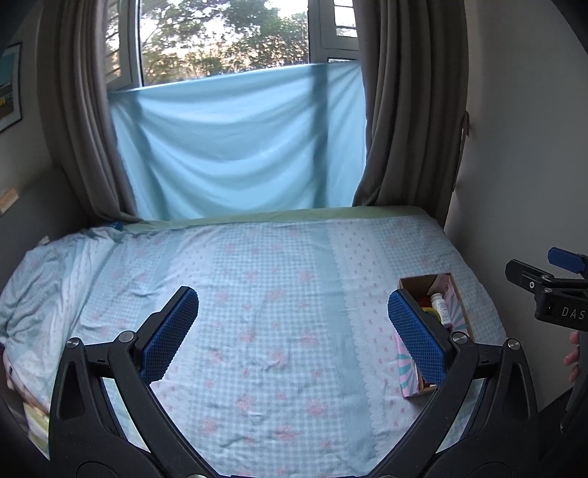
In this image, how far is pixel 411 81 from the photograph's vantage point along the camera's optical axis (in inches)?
25.05

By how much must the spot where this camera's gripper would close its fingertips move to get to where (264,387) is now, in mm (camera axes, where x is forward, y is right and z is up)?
(301, -71, -345)

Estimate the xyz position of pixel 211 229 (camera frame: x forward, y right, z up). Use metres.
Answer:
(0.895, -0.343, -0.014)

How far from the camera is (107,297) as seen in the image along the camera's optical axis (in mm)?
604

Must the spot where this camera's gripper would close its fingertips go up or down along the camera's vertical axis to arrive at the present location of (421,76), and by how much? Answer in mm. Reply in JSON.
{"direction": "up", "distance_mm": 616}

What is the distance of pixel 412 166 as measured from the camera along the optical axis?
886 mm

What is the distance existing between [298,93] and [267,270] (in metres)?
0.752

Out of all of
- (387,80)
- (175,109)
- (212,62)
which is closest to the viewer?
(387,80)

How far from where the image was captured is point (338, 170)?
111.7 cm

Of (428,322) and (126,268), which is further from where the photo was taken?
(126,268)

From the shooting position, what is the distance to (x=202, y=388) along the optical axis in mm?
414

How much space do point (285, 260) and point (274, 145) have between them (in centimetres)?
56.3

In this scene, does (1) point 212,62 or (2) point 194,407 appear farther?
(1) point 212,62

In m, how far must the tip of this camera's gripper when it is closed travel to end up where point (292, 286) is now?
0.559

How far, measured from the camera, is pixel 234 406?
38.5 cm

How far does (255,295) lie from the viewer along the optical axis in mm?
647

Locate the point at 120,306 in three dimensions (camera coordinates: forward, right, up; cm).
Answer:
(58.4, -61.0, -28.3)

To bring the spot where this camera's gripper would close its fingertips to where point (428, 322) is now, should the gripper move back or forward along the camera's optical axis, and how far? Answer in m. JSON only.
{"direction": "back", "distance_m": 0.054}

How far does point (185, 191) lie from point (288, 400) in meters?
1.094

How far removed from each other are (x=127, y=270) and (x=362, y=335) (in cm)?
87.4

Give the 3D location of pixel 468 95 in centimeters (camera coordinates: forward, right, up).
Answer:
(64.4, 76.4, 57.0)

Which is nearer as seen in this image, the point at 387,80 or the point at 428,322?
the point at 428,322

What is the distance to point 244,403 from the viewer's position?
39.3cm

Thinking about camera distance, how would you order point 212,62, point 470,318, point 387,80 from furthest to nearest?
point 212,62, point 387,80, point 470,318

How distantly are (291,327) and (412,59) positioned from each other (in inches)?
39.73

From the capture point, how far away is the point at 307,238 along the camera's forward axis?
835mm

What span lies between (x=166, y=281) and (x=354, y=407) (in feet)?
2.273
